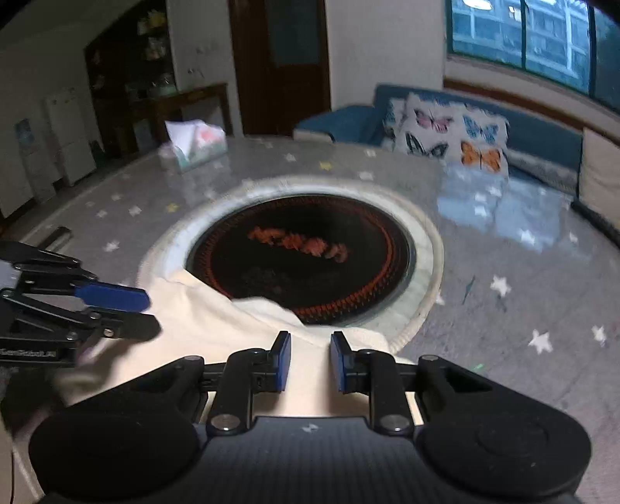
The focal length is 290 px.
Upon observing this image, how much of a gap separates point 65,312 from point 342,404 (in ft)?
0.526

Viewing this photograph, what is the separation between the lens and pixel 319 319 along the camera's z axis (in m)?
0.220

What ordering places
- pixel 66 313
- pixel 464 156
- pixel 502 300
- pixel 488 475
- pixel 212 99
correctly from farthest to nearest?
1. pixel 212 99
2. pixel 464 156
3. pixel 502 300
4. pixel 66 313
5. pixel 488 475

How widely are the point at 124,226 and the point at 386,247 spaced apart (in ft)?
1.171

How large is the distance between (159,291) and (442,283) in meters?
0.241

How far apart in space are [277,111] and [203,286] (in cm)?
242.1

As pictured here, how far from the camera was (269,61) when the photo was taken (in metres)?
2.051

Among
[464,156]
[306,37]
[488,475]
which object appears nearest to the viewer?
[488,475]

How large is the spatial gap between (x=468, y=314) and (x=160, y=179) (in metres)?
0.546

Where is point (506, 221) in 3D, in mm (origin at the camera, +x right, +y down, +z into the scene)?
(256, -60, 307)

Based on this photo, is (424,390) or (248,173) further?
(248,173)

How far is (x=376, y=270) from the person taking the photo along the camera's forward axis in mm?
259

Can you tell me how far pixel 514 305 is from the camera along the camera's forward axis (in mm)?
205

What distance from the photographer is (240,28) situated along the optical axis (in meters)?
1.700

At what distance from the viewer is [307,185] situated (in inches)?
15.72

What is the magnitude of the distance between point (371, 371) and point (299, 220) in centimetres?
26.5

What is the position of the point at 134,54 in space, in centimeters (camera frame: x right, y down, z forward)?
(-216.9, -265.1, 232.0)

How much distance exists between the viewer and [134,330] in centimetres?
15.8

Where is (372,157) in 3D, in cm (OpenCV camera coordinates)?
(11.2, -19.7, 47.8)

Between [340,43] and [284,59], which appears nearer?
[340,43]

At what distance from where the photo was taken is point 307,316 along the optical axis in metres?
0.222

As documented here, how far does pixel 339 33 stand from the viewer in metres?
1.477

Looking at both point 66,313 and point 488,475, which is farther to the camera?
point 66,313
